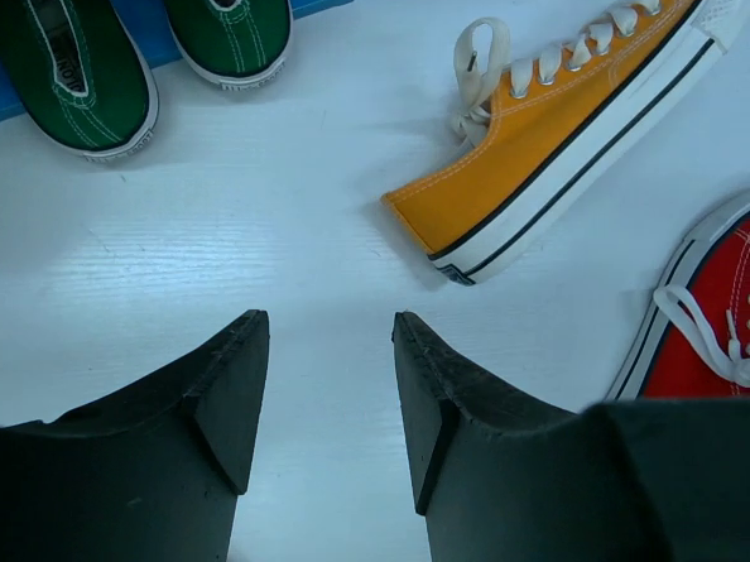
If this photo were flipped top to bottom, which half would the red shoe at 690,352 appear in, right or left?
right
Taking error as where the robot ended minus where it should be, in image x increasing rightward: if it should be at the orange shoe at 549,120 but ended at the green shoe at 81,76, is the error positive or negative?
negative
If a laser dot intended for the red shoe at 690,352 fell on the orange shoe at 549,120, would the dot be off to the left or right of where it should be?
left
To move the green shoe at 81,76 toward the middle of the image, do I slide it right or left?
right
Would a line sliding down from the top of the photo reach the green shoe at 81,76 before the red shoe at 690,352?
yes
